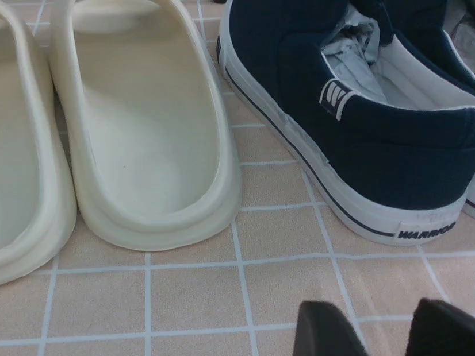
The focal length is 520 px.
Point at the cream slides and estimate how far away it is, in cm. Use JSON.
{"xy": [146, 115], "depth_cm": 38.9}
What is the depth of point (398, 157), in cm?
28.6
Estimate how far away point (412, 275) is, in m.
0.314
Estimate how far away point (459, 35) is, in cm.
37.9
